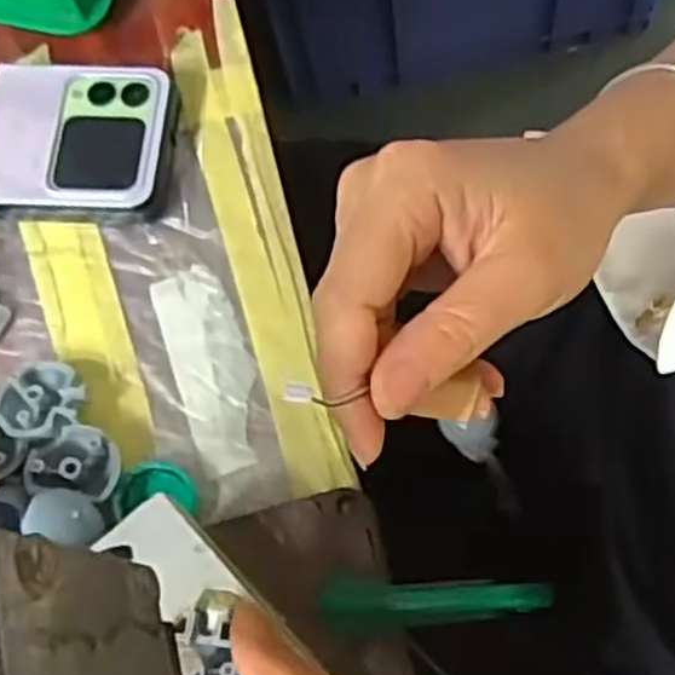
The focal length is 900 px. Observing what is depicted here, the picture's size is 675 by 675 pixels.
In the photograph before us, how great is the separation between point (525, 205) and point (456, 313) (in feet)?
0.12

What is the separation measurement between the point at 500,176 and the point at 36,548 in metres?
0.15

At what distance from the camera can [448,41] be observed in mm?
1251

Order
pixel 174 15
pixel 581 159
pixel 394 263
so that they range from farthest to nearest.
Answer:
pixel 174 15 > pixel 581 159 > pixel 394 263

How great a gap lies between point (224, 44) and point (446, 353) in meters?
0.30

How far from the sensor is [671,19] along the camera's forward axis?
150.3 cm

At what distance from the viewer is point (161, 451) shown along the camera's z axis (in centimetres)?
41.0

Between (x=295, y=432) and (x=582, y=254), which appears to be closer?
(x=582, y=254)

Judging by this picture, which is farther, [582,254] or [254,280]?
[254,280]

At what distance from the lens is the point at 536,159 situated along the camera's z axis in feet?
0.87

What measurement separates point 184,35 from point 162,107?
0.195ft

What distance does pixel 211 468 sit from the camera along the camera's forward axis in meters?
0.41

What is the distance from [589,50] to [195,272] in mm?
1047

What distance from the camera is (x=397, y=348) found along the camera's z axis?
24.0 centimetres

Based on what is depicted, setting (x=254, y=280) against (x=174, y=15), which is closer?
(x=254, y=280)

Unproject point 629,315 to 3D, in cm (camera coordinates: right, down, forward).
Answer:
(14.6, -1.1, 43.8)

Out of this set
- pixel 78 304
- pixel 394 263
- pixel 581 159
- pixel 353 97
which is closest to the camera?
pixel 394 263

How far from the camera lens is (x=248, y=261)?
1.420 feet

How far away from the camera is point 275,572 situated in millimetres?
356

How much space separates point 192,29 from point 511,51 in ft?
2.91

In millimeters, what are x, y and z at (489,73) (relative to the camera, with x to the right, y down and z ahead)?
(223, -388, 1314)

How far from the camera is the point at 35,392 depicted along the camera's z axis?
1.329 ft

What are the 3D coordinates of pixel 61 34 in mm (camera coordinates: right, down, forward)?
(-142, -157, 489)
